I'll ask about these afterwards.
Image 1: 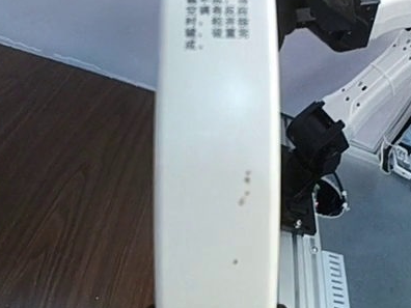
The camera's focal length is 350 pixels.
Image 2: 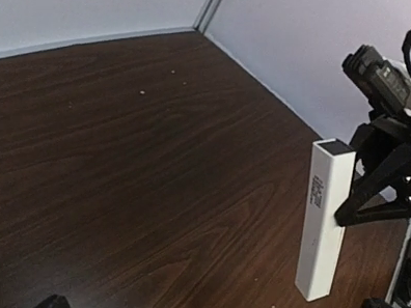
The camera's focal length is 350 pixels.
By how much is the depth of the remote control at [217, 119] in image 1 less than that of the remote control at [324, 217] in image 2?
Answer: 7.0 in.
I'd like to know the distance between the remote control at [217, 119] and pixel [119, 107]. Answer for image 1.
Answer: 21.8 in.
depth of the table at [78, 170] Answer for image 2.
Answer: 16.7 in.
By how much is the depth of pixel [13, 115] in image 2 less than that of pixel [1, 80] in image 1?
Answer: 5.0 in.
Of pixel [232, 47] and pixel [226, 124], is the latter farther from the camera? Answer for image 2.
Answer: No.
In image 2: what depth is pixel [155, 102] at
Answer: 23.0 in.
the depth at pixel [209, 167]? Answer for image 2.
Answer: 21.0 in.
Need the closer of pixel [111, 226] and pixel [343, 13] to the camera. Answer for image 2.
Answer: Pixel [111, 226].
